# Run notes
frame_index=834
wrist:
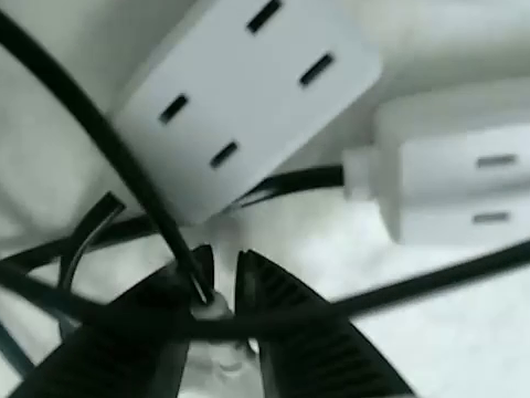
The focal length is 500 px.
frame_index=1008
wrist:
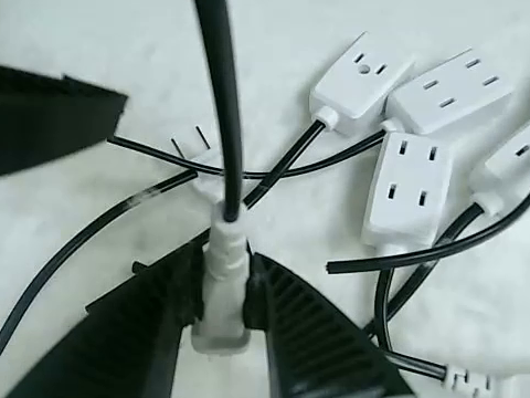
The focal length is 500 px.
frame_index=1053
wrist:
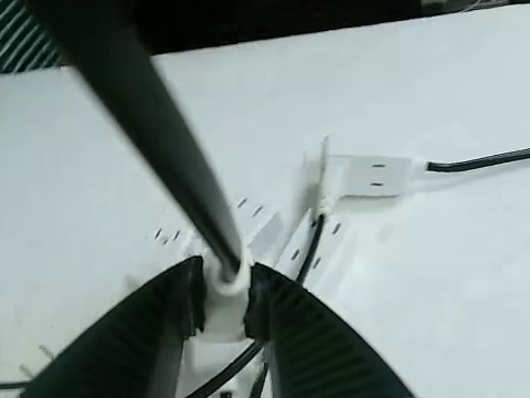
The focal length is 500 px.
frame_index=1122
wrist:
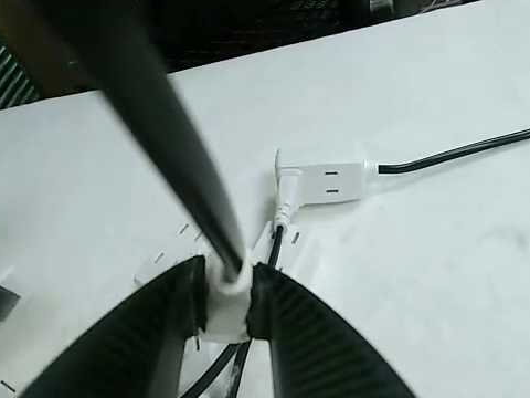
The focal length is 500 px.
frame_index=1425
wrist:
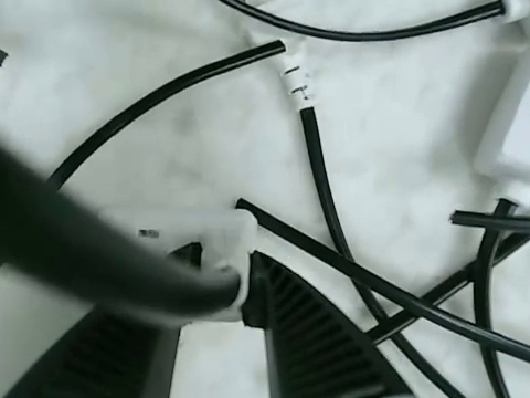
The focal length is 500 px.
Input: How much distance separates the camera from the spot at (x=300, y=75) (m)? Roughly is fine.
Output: ~0.17 meters.
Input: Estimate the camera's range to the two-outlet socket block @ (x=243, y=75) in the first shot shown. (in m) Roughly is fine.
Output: ~0.09 meters.
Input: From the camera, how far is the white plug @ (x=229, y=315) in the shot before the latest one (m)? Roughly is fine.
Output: ~0.13 meters.
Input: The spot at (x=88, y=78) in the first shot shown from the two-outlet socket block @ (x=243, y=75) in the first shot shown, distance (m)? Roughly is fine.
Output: ~0.04 meters.
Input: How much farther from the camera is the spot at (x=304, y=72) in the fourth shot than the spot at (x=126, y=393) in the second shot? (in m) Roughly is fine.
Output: 0.30 meters.
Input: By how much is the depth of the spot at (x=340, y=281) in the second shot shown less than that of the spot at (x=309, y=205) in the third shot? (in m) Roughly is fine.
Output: 0.09 meters.
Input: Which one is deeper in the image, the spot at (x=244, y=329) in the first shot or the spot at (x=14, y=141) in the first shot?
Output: The spot at (x=14, y=141) in the first shot.
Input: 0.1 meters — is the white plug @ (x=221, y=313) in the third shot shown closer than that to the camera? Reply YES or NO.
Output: NO.
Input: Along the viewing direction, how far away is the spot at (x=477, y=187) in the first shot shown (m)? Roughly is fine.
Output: ~0.10 meters.
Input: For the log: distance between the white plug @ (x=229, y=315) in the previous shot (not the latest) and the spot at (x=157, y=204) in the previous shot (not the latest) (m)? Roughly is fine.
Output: ~0.22 meters.
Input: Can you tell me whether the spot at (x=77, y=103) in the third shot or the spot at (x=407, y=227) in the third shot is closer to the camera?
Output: The spot at (x=407, y=227) in the third shot.
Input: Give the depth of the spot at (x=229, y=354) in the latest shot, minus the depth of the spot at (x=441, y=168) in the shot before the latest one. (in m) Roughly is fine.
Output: -0.14 meters.
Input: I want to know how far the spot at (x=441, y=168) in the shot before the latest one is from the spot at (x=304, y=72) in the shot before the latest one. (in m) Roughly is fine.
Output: ~0.14 meters.
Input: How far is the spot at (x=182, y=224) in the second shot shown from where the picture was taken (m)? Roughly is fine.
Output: ~0.23 meters.
